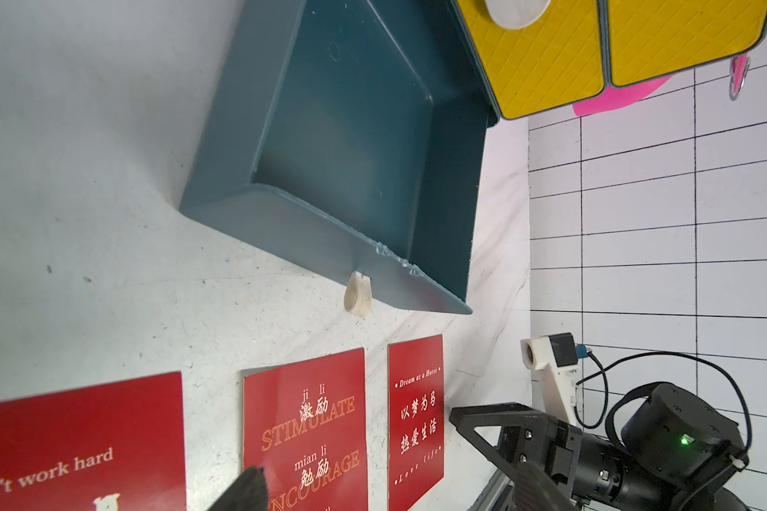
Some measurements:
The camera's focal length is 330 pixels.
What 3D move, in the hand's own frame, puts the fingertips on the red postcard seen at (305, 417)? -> Left by 1.8 inches, down by 2.8 inches and forward by 3.4 inches.
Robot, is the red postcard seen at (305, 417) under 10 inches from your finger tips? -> Yes.
